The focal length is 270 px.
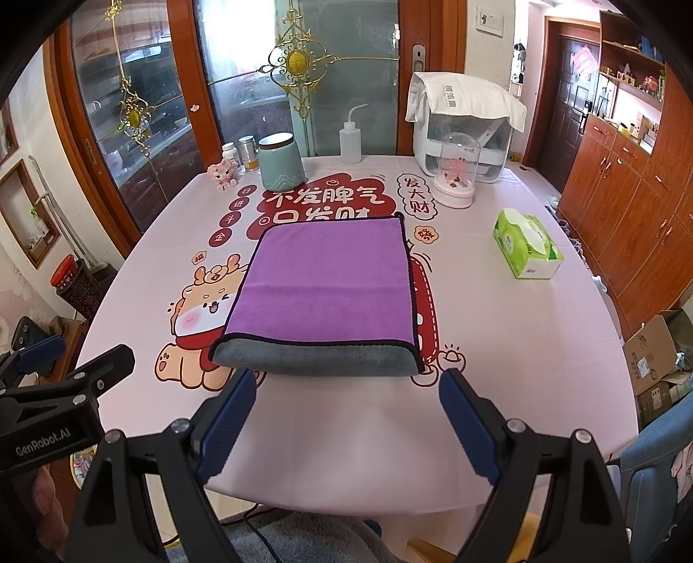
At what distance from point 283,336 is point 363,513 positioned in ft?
0.87

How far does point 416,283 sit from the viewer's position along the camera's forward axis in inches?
16.84

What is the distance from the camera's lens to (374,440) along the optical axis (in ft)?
0.93

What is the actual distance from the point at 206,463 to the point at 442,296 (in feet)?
1.32

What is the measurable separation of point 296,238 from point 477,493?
51.7cm

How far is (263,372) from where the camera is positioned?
1.127ft

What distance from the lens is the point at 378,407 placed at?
12.20 inches

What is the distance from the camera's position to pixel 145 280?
471 millimetres

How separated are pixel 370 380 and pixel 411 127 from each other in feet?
2.46

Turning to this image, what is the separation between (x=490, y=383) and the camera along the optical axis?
31.5 centimetres

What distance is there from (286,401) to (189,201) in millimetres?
685

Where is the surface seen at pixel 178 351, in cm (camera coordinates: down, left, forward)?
(8.8, 27.6, 36.4)

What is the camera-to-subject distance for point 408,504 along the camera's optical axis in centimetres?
23.1

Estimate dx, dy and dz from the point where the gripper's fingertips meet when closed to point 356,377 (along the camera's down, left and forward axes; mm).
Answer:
(67, -11, 206)

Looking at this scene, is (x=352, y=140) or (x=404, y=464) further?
(x=352, y=140)

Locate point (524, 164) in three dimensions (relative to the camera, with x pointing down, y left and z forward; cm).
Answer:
(-167.8, -222.0, 246.0)

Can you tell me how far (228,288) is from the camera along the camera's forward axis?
1.446 feet

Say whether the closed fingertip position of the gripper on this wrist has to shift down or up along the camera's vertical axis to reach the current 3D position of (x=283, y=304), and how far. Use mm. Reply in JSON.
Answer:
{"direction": "up", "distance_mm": 27}

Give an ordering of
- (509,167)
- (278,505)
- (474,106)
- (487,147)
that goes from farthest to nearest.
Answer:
(509,167), (487,147), (474,106), (278,505)

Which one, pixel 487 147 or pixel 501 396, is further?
pixel 487 147

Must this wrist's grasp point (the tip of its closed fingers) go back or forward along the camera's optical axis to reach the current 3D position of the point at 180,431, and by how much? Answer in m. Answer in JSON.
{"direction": "back", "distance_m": 0.061}

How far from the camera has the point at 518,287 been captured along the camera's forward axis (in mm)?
413

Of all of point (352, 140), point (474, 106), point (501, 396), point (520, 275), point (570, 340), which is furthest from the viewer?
point (352, 140)

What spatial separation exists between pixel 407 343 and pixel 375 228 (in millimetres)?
261

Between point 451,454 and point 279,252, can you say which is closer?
point 451,454

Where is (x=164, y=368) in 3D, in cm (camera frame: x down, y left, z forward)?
(11.4, 29.7, 34.6)

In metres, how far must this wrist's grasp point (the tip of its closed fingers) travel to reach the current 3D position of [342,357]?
0.21
